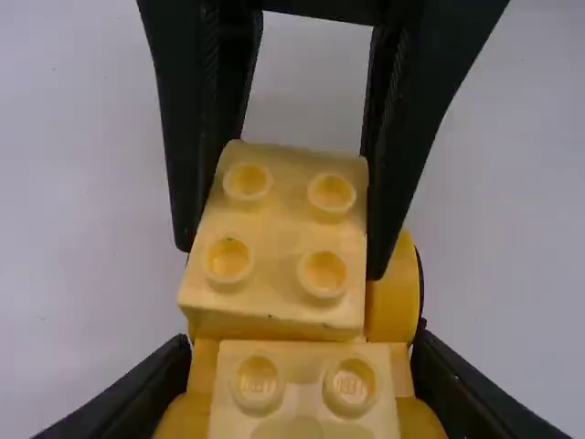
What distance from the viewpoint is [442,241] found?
0.128 meters

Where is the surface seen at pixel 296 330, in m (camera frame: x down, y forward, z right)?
(0.019, 0.062, -0.001)

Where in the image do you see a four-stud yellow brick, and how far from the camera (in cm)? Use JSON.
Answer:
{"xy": [278, 240], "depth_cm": 6.7}

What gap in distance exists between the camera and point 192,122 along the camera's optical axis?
0.064m

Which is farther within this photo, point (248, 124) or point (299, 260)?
point (248, 124)

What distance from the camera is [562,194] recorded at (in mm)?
143

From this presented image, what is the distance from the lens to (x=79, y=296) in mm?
111

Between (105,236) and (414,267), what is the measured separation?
10.3 cm

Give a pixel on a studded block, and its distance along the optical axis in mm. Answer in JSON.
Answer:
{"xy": [306, 390], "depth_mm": 59}

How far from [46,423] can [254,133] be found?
12.1 centimetres

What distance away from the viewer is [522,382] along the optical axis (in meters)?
0.101

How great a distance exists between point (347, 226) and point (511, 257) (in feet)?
0.282

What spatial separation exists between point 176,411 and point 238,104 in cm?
6.9

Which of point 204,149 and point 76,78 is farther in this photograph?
point 76,78

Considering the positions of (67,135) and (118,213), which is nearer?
(118,213)

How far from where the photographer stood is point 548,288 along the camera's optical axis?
11.9cm

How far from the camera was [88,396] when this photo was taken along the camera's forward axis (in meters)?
0.095

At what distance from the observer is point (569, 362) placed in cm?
10.5

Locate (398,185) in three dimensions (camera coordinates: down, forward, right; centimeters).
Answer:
(-0.7, 6.6, 1.8)
